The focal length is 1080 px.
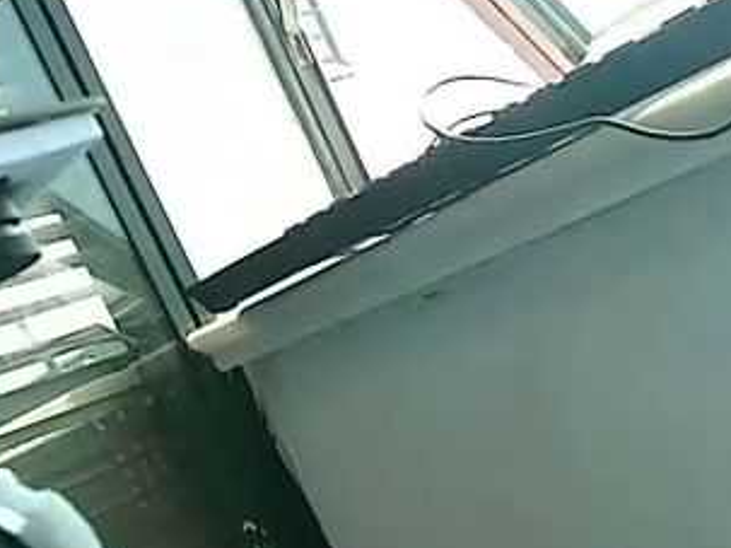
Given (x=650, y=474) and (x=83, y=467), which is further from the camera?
(x=83, y=467)

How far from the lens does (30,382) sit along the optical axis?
2.325 feet

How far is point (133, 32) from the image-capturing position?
76.3 centimetres

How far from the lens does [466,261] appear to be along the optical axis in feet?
1.79

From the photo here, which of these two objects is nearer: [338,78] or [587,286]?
[587,286]

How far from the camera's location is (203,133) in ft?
2.54

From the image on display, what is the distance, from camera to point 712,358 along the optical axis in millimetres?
466

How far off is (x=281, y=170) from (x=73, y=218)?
147 mm

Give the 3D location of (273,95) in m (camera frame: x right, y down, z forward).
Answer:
(-0.065, -0.127, 0.814)

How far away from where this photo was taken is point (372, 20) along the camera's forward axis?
886mm

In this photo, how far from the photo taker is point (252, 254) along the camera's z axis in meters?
0.64

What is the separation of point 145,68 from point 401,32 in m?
0.23

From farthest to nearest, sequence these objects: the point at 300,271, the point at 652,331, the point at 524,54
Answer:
the point at 524,54 > the point at 300,271 > the point at 652,331

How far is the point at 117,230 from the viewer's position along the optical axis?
2.453 ft

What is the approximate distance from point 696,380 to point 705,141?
0.381ft

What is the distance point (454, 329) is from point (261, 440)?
0.23 metres

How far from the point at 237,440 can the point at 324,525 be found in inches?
3.30

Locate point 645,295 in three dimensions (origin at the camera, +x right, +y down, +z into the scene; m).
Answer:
(0.125, 0.009, 0.480)

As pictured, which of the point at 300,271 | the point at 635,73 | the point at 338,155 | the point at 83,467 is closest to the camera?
the point at 635,73

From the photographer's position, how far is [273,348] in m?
0.69

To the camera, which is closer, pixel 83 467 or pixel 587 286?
pixel 587 286

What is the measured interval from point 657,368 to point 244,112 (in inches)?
16.08

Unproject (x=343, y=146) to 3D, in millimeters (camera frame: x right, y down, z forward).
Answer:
(-15, -95, 832)
